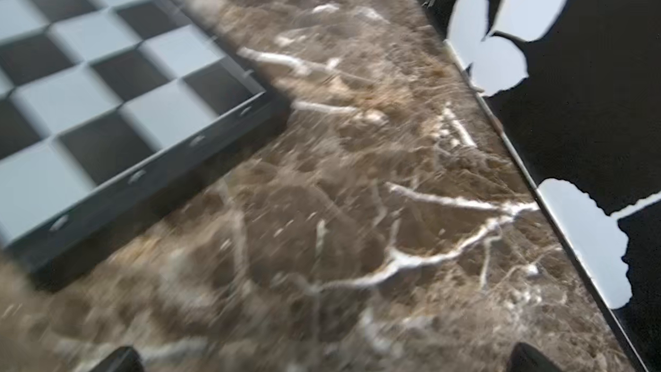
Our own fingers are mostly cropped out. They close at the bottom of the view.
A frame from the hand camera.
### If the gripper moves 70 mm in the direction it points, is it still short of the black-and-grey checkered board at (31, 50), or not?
Yes

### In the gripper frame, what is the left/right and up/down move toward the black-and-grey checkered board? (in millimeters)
Left by 136 mm, then up by 54 mm

